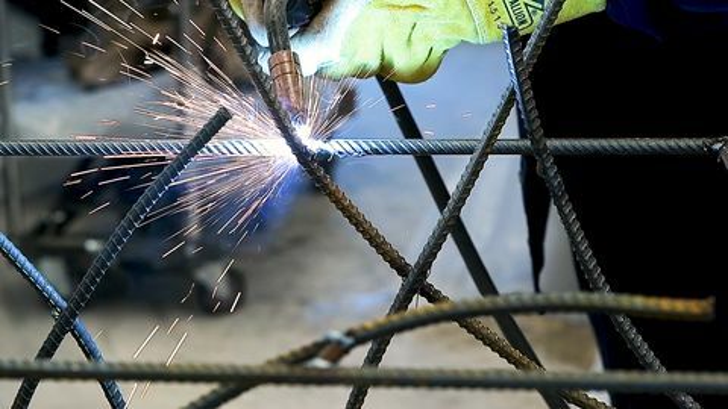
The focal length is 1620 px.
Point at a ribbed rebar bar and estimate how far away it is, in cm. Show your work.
Position in the image: (534, 305)
Endpoints: (346, 332), (710, 299)
Apparent size = √((710 - 346)² + (332 - 299)²) = 365 px
Real size ≈ 26.5 cm
Distance from the camera = focal length × real size / apparent size = 1620 × 26.5 / 365 = 117.6 cm
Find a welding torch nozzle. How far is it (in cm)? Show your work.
Position in the image: (288, 82)
Endpoints: (279, 52), (299, 117)
Apparent size = √((299 - 279)² + (117 - 52)²) = 68 px
Real size ≈ 6.8 cm
Distance from the camera = focal length × real size / apparent size = 1620 × 6.8 / 68 = 162.0 cm
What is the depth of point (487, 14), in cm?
192.5
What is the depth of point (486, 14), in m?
1.926
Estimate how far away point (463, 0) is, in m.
1.935
